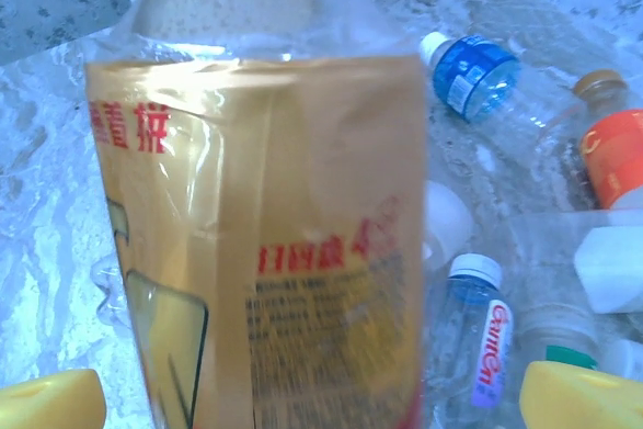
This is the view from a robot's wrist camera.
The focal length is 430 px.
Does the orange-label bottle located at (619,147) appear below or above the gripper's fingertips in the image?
above
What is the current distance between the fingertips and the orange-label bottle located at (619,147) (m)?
0.323 m
